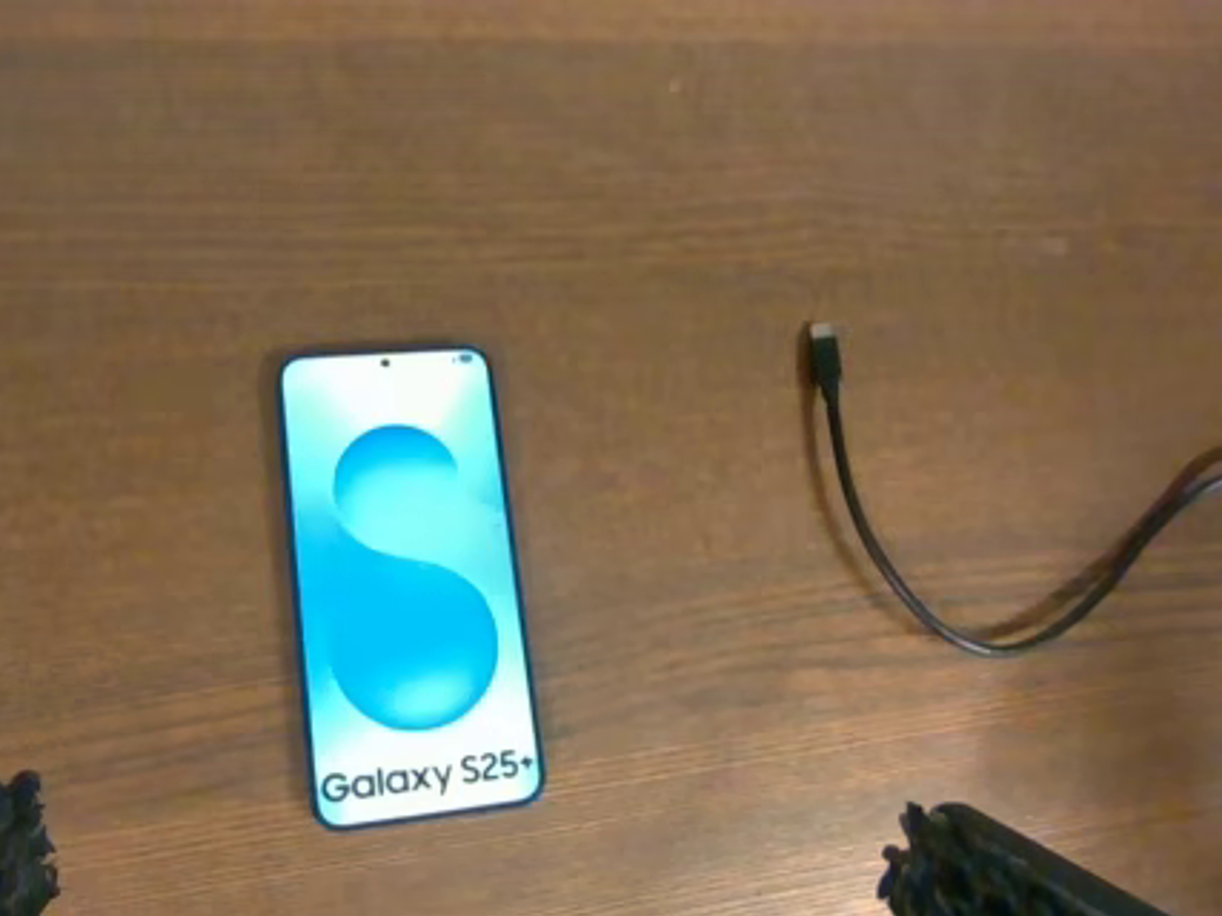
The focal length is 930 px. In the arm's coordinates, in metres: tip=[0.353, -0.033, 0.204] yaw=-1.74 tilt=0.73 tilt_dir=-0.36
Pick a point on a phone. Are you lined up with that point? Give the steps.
Phone: at (419, 699)
Going straight down, the gripper lands at: (372, 786)
Error right in the picture ≈ 0.015 m
Error up in the picture ≈ 0.028 m
Picture right, in the arm's axes = (cos(yaw), sin(yaw)) = (cos(-1.74), sin(-1.74)) = (-0.168, -0.986)
Picture up, in the arm's axes = (-sin(yaw), cos(yaw)) = (0.986, -0.168)
Move = error right × picture right + error up × picture up = 0.015 × (-0.168, -0.986) + 0.028 × (0.986, -0.168) = (0.025, -0.019) m
Target = tip + move = (0.353, -0.033) + (0.025, -0.019) = (0.378, -0.052) m
Distance to move = √(0.025² + (-0.019)²) = 0.031 m
Lined up (within 0.02 m)? 0.031 ≥ 0.02, so no
